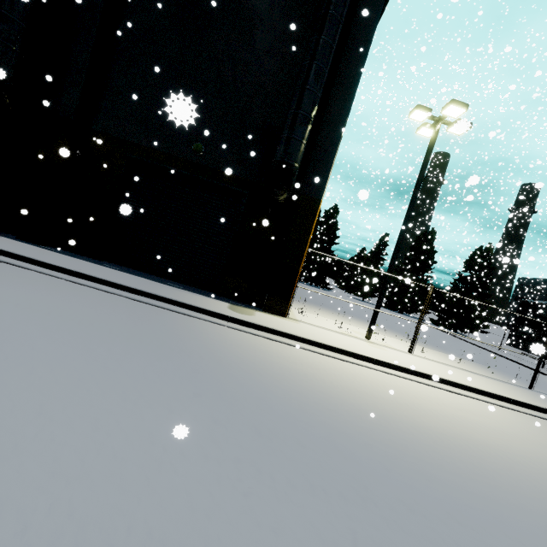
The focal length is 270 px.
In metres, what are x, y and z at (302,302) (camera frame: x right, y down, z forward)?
(2.01, 2.01, 19.20)

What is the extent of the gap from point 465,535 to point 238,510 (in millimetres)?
2741

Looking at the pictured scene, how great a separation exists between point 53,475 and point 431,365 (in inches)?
460

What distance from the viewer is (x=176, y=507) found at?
8.18ft

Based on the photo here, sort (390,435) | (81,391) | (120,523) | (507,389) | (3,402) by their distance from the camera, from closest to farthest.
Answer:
(120,523) → (3,402) → (81,391) → (390,435) → (507,389)

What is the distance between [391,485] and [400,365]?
6095mm

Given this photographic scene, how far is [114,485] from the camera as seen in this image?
8.29 feet

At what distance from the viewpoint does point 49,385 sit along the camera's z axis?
3.54 metres

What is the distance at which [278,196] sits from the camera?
31.9 feet

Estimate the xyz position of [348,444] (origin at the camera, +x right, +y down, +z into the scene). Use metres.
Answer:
(1.17, 2.66, 4.27)

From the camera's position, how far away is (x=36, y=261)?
8453 mm

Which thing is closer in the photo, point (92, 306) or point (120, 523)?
point (120, 523)

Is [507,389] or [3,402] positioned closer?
[3,402]

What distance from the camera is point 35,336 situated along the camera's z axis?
4613mm

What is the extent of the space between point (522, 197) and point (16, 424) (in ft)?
50.0

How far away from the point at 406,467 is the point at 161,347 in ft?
15.7

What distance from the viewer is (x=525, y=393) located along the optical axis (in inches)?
425

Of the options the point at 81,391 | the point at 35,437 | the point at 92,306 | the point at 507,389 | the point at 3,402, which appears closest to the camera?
the point at 35,437

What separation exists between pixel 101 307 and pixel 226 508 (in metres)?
5.92

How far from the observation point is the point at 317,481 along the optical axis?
3.30m

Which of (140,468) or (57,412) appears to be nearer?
(140,468)

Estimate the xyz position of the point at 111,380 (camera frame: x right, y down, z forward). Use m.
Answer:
(-2.40, 1.59, 4.05)

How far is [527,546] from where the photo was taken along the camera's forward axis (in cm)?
332
